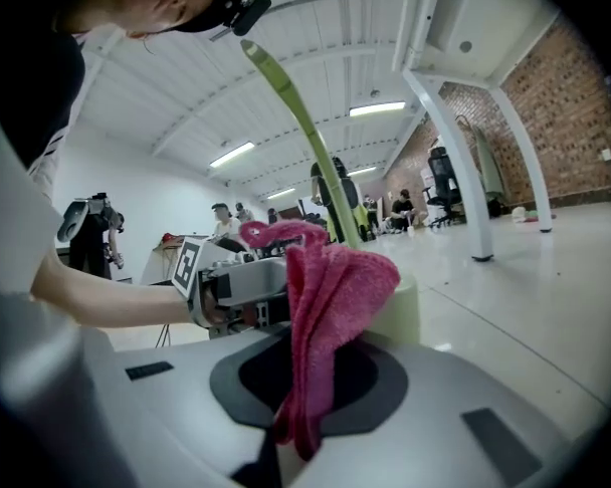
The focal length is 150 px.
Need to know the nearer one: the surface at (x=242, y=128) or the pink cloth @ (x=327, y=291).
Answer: The pink cloth @ (x=327, y=291) is nearer the lens.
